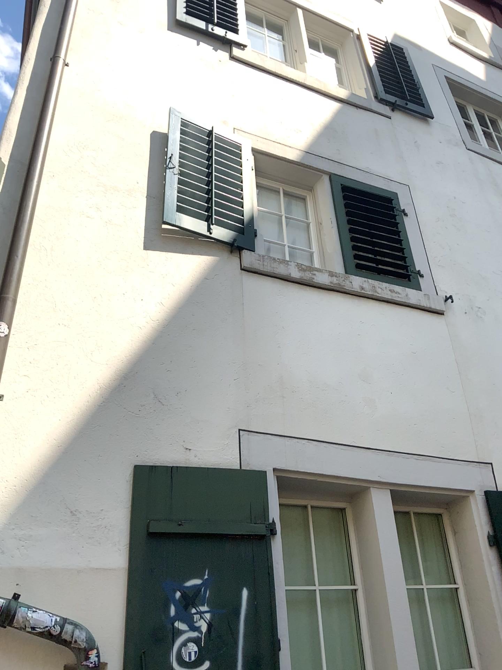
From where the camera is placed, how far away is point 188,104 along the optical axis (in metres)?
4.72

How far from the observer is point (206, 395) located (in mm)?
3389

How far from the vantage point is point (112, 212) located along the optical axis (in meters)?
3.76

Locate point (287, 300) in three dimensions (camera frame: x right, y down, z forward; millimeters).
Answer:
(256, -232, 4027)

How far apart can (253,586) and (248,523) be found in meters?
0.31

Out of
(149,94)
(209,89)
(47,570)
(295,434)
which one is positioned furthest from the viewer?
(209,89)

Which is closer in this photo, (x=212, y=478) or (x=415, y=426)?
(x=212, y=478)

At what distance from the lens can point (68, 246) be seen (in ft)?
11.4

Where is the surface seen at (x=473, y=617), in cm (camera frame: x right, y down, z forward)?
(145, 186, 366)

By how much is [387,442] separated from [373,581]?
2.85 ft

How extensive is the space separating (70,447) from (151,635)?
38.9 inches

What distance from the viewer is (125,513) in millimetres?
2844

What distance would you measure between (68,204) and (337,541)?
9.26 ft

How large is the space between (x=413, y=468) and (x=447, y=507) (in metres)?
0.54

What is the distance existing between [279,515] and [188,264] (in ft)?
5.77

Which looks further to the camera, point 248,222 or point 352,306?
point 248,222

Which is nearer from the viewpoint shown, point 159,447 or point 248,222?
point 159,447

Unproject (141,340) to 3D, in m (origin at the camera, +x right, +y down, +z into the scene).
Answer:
(-0.67, 0.04, 3.38)

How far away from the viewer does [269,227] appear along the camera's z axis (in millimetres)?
4812

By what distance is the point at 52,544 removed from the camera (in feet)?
8.67

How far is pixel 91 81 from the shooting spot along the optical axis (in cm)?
424

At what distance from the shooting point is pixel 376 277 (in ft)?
15.6

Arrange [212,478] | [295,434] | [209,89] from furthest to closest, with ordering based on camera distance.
[209,89]
[295,434]
[212,478]
